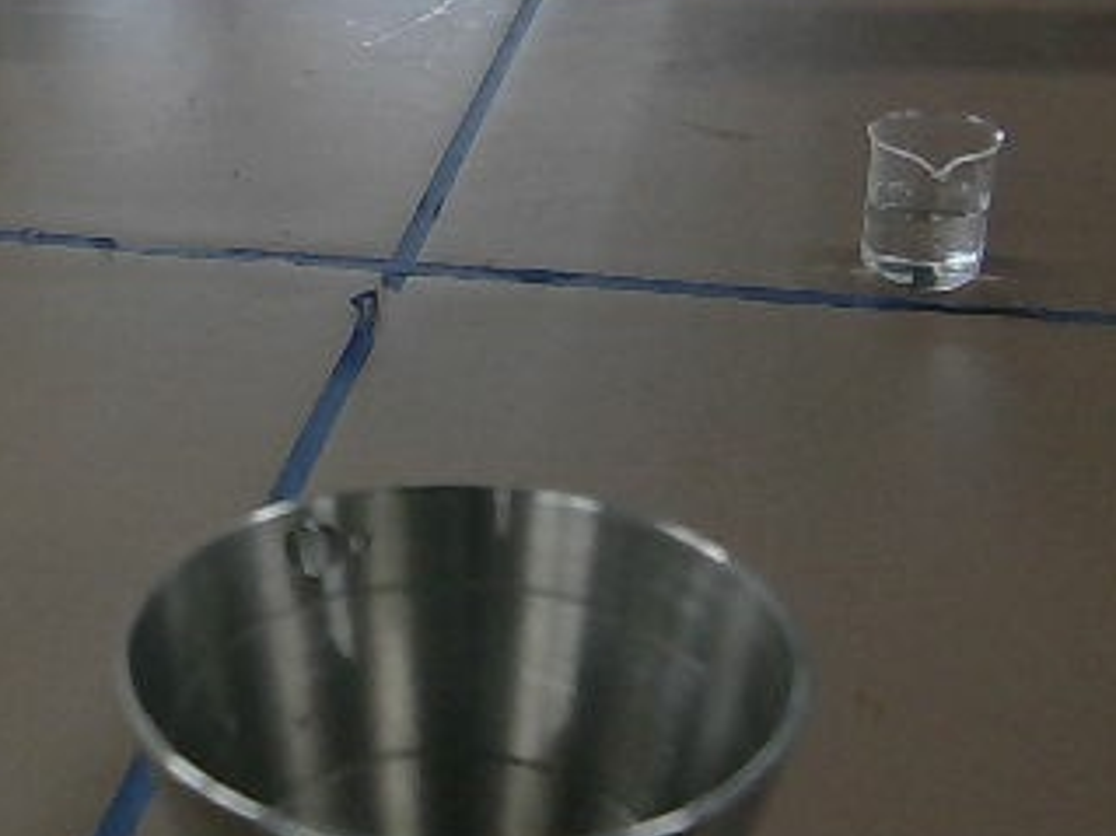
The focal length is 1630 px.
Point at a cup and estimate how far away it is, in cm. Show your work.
Location: (928, 190)
Edge pixels: (864, 195), (986, 204)
Size in pixels = √((986 - 864)² + (204 - 195)²) = 122 px
Actual size ≈ 4.5 cm
Depth = focal length × actual size / size in pixels = 1630 × 4.5 / 122 = 60.1 cm
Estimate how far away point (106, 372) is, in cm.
62.9
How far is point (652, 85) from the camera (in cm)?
84.7
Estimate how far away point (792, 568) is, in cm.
50.0
